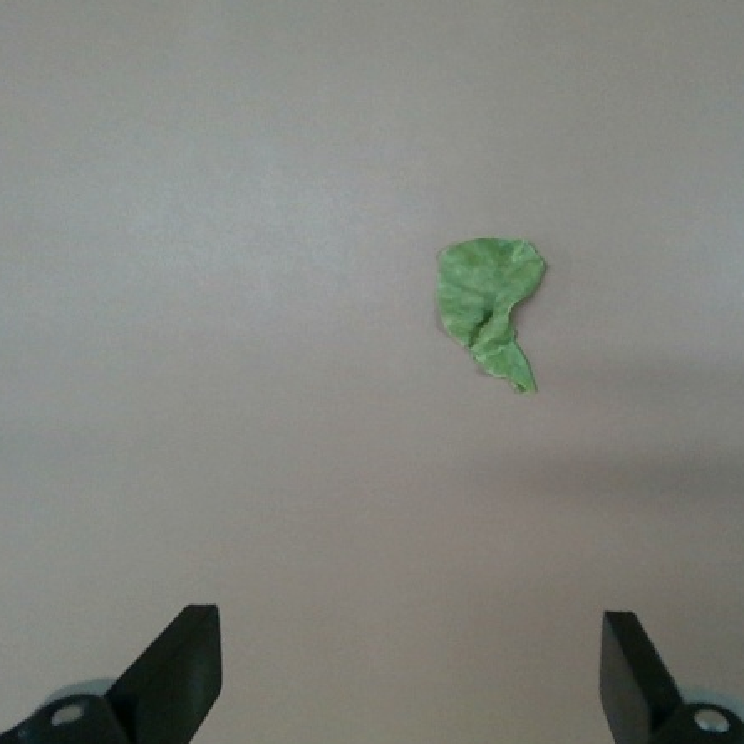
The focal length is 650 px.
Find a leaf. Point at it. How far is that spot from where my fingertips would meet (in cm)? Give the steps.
Where the fingertips would meet: at (411, 643), depth ≈ 16.4 cm
Leaf: at (490, 273), depth ≈ 58.3 cm
Forward = object depth - fingertip depth = 58.3 - 16.4 = 41.9 cm
Right of the fingertips ≈ 4.4 cm
Down from the fingertips ≈ -17.3 cm
Straight-line distance = √(forward² + right² + down²) = √(41.9² + 4.4² + (-17.3)²) = 45.5 cm
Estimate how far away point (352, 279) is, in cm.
59.1
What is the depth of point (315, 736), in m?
0.665
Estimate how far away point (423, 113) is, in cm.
56.6
